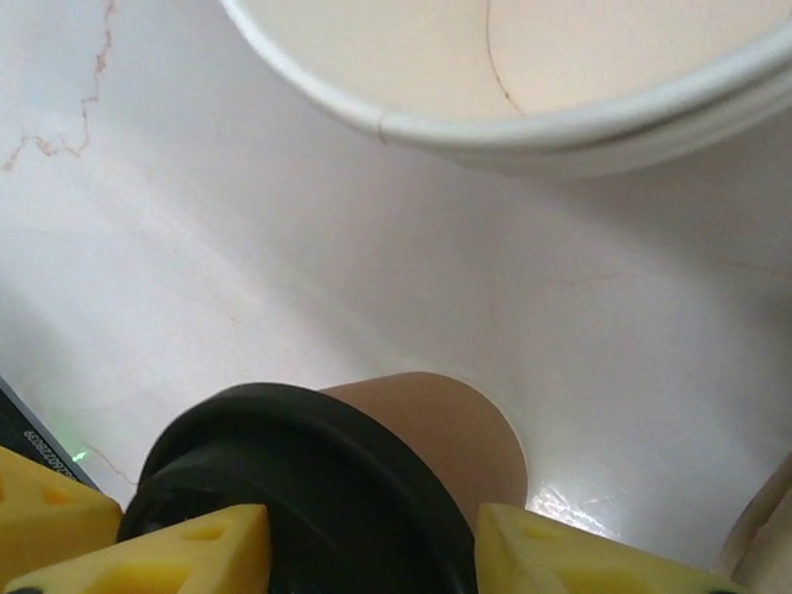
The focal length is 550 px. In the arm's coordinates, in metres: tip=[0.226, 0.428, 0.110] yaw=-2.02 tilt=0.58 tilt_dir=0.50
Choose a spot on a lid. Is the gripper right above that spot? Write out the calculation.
Lid: at (314, 477)
Where the gripper would land: (373, 531)
Error right in the picture ≈ -0.011 m
Error up in the picture ≈ 0.008 m
Picture right, in the arm's axes = (cos(yaw), sin(yaw)) = (cos(-2.02), sin(-2.02)) = (-0.434, -0.901)
Picture up, in the arm's axes = (-sin(yaw), cos(yaw)) = (0.901, -0.434)
Move = error right * picture right + error up * picture up = -0.011 * (-0.434, -0.901) + 0.008 * (0.901, -0.434) = (0.012, 0.006) m
Goal = tip + move = (0.226, 0.428) + (0.012, 0.006) = (0.238, 0.434) m
Distance to move = sqrt(0.012^2 + 0.006^2) = 0.013 m
Lined up (within 0.02 m)? 0.013 < 0.02, so yes
